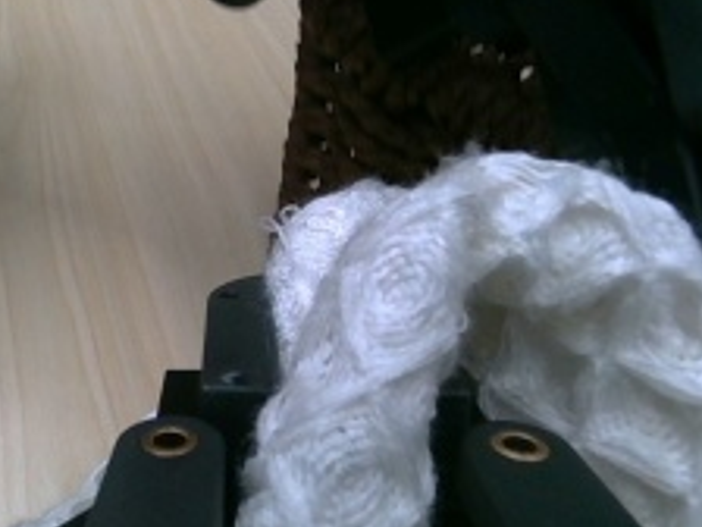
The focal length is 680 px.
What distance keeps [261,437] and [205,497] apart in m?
0.01

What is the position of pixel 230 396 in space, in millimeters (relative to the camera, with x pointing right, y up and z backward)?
(-14, -16, -78)

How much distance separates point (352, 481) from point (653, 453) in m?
0.04

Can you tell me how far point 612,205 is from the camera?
2.89 inches

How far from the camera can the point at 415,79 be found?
11.7cm

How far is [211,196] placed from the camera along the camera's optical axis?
0.26 meters

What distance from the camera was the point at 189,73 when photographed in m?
0.30

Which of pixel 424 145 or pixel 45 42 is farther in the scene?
pixel 45 42

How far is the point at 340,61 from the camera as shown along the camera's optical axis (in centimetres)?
12.6

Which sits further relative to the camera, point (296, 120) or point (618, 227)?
point (296, 120)

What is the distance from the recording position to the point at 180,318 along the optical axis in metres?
0.21

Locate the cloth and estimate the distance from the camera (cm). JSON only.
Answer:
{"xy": [531, 315], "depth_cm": 8.3}

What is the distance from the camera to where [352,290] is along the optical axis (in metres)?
0.07

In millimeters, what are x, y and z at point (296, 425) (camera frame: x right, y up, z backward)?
(-6, -16, -68)

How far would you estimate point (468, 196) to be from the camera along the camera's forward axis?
0.247 ft

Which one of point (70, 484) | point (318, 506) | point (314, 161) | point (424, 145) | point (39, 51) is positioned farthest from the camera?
point (39, 51)

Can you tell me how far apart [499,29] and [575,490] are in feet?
0.17
